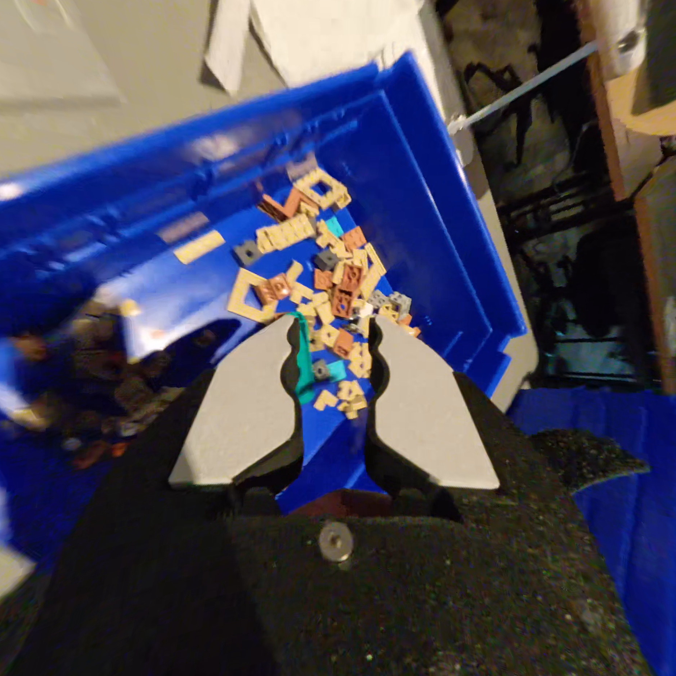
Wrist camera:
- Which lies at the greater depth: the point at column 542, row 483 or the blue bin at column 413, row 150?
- the blue bin at column 413, row 150
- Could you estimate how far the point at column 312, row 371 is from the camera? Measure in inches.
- roughly 9.1 inches
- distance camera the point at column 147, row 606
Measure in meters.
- roughly 0.041 meters
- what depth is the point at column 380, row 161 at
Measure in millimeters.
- roughly 219 millimeters
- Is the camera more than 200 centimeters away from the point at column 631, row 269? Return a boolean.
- false
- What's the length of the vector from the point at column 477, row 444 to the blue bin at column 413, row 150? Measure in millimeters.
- roughly 204 millimeters
